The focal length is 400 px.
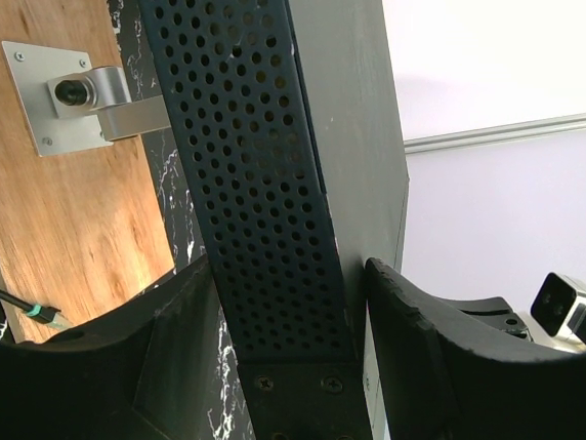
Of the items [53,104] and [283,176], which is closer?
[283,176]

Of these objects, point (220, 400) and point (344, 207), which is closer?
point (344, 207)

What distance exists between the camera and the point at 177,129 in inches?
4.56

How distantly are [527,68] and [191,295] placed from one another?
0.993m

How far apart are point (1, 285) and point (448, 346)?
0.365 m

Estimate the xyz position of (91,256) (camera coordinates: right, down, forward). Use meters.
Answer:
(-0.205, 0.037, 0.408)

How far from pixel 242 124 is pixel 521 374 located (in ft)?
0.286

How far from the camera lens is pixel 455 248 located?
0.927 m

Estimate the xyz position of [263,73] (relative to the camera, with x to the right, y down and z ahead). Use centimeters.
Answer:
(-0.8, -3.9, 10.4)

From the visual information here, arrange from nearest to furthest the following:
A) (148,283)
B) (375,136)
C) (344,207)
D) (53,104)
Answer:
(344,207) < (375,136) < (53,104) < (148,283)

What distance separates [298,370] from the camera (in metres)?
0.130

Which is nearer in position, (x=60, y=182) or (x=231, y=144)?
(x=231, y=144)

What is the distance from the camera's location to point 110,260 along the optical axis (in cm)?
43.2

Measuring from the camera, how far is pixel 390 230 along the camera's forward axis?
0.818ft

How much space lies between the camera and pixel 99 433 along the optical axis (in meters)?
0.062

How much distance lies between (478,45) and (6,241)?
3.028 feet

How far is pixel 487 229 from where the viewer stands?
0.916 meters

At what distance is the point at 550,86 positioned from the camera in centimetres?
86.2

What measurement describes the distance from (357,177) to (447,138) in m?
0.897

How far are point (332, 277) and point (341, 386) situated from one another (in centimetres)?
3.8

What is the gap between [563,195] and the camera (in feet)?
2.895

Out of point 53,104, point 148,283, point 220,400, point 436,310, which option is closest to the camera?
point 436,310

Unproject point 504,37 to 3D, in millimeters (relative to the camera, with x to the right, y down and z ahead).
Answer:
(456, -393, 840)
